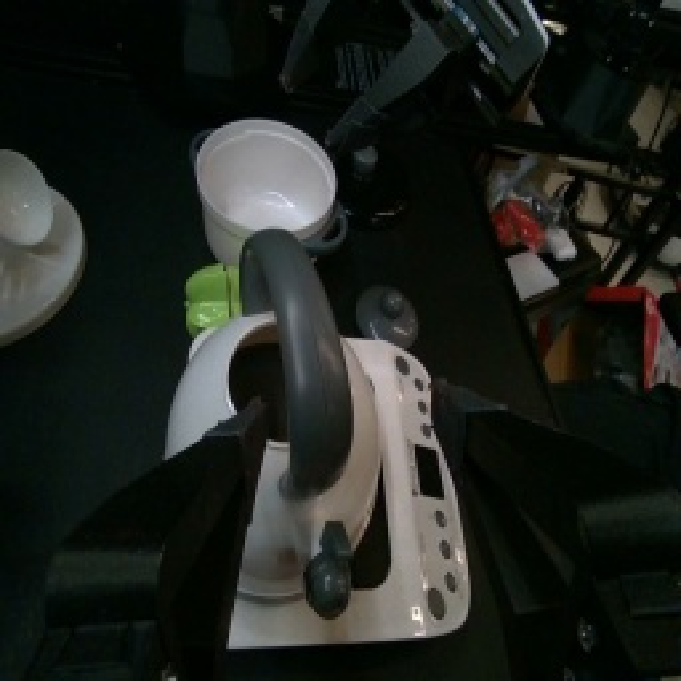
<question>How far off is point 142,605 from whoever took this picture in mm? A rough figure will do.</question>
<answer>69 millimeters.</answer>
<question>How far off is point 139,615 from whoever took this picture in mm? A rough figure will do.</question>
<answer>69 millimeters.</answer>
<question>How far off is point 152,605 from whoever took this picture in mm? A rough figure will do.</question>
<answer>69 millimeters.</answer>
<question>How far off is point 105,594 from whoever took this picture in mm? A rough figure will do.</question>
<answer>69 millimeters.</answer>
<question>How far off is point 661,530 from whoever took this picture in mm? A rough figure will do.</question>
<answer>72 millimeters.</answer>
